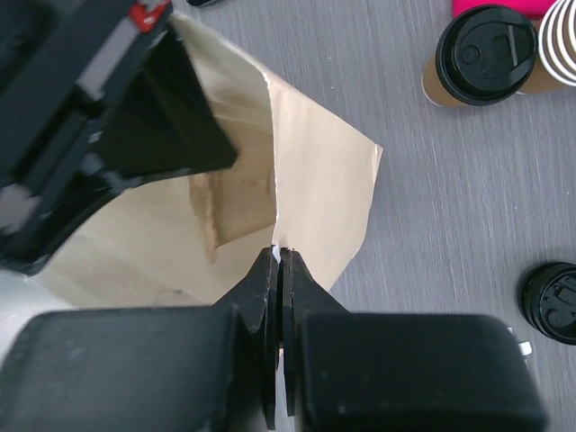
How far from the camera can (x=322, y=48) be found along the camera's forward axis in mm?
416

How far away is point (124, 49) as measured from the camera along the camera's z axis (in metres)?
0.105

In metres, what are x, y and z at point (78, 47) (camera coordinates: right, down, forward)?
(-0.055, -0.044, 0.091)

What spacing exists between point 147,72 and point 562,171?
48.0 centimetres

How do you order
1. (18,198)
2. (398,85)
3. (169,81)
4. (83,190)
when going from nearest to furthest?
1. (18,198)
2. (83,190)
3. (169,81)
4. (398,85)

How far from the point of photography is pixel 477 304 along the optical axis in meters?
0.442

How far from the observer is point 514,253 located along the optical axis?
433 mm

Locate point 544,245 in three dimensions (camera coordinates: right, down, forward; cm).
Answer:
(31.6, 3.7, 43.1)

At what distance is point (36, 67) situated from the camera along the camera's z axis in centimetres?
8.3

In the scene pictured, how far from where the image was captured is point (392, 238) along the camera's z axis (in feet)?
1.433

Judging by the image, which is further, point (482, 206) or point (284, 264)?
point (482, 206)

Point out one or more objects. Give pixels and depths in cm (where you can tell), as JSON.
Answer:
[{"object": "black-lidded brown paper cup", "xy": [485, 56], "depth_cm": 31.3}, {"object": "tan paper bag", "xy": [317, 175]}]

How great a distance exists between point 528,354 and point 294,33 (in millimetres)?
495

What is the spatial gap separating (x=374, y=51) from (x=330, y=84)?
0.209 feet

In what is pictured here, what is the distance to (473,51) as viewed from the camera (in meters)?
0.314

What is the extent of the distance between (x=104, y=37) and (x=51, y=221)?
5.5cm

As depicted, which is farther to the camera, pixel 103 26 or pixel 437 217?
pixel 437 217

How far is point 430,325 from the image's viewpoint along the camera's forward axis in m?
0.034
